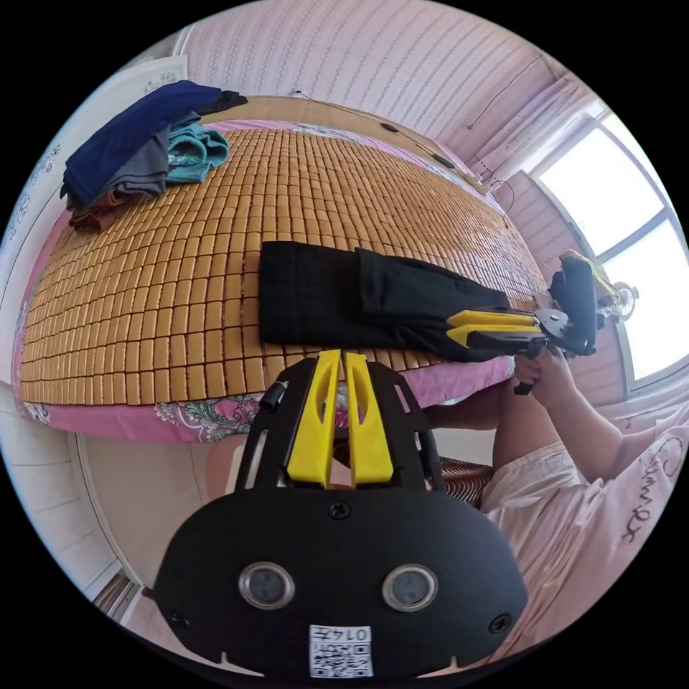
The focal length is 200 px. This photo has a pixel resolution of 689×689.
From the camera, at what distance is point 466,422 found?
0.84 meters

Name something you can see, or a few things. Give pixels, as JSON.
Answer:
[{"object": "bed", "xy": [143, 287]}]

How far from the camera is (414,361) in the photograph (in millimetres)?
414

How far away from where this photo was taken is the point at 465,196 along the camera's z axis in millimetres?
958

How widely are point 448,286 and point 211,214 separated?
25.31 inches

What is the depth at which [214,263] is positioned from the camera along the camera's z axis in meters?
0.33

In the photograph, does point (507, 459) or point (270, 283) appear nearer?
point (270, 283)

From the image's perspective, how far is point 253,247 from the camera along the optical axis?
362mm

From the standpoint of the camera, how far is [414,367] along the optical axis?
412 millimetres

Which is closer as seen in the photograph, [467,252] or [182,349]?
[182,349]

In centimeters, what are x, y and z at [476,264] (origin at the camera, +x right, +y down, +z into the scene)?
(51.7, -34.9, 66.5)

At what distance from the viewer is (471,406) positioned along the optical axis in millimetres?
804

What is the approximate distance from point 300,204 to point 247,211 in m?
0.14

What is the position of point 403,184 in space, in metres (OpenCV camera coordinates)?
(0.246, -0.733, 0.682)

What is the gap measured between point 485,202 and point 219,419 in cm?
206.4

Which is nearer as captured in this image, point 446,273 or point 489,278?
point 446,273

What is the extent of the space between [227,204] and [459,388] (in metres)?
0.78

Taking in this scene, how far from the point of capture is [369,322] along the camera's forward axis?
0.38 m
